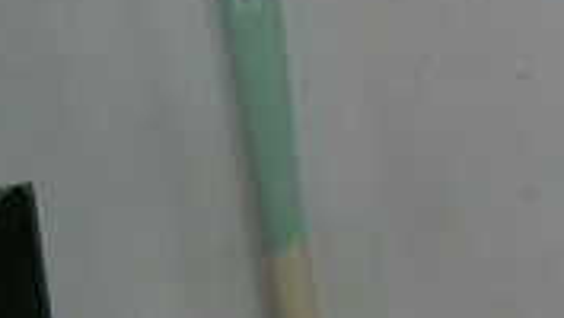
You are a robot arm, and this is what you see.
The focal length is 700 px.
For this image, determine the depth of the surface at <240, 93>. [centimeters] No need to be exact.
Its depth is about 19 cm.
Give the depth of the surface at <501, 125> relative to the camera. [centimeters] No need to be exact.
Somewhere near 19 cm.
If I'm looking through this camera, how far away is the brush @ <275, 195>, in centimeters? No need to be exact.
Close to 18 cm.
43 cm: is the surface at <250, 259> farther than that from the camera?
No.
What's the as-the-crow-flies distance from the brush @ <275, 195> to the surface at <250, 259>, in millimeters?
About 18 mm, straight-line.
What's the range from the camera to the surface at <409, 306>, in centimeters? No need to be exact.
18 cm from the camera.
